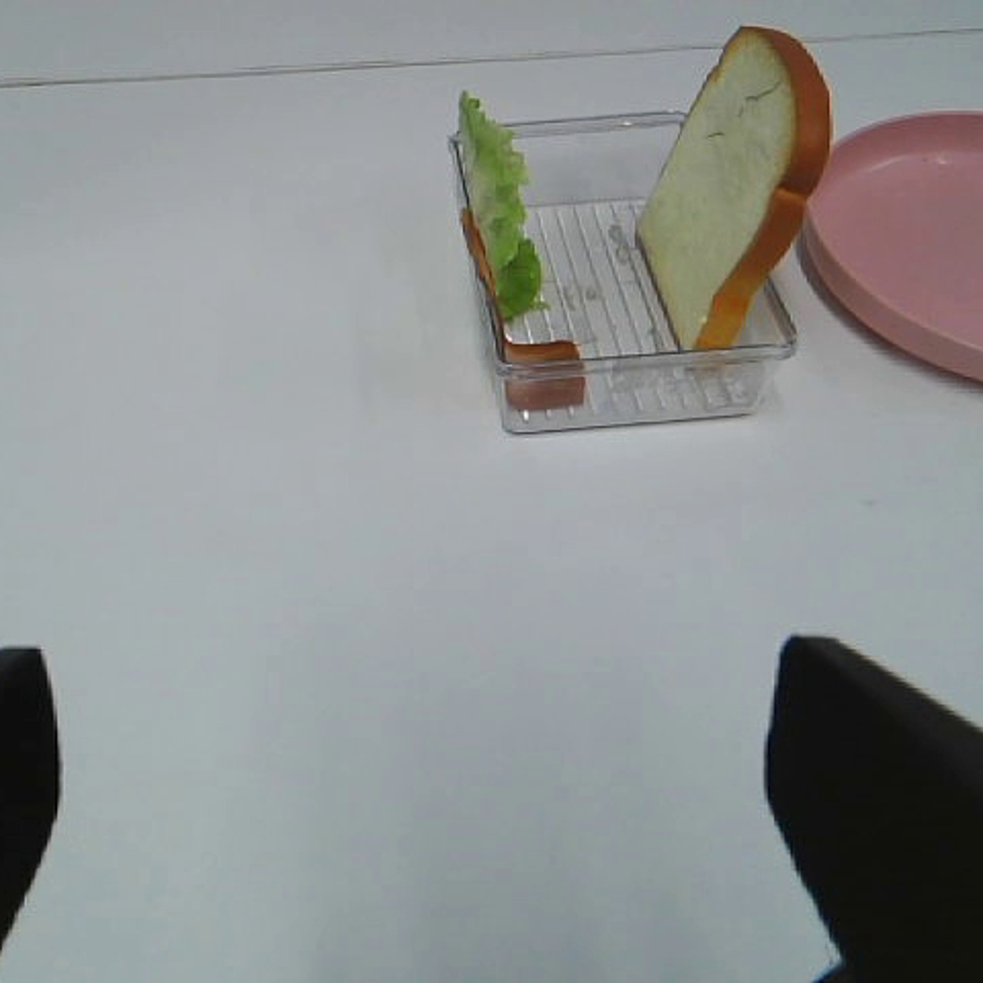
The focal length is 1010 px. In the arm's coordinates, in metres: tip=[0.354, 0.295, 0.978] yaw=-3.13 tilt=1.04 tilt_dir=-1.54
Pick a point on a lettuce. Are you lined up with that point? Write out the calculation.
Lettuce: at (498, 203)
Where the gripper would land, going straight down: below the image
Gap right in the image ≈ 0.040 m
Gap up in the image ≈ 0.336 m
Image right, in the arm's axes = (cos(yaw), sin(yaw)) = (cos(-3.13), sin(-3.13)) = (-1.000, -0.012)
Image up, in the arm's axes = (-sin(yaw), cos(yaw)) = (0.012, -1.000)
Move = gap right × image right + gap up × image up = 0.040 × (-1.000, -0.012) + 0.336 × (0.012, -1.000) = (-0.036, -0.336) m
Goal = tip + move = (0.354, 0.295) + (-0.036, -0.336) = (0.318, -0.041) m
Length of the move = √((-0.036)² + (-0.336)²) = 0.338 m
Lined up (within 0.02 m)? 0.338 ≥ 0.02, so no
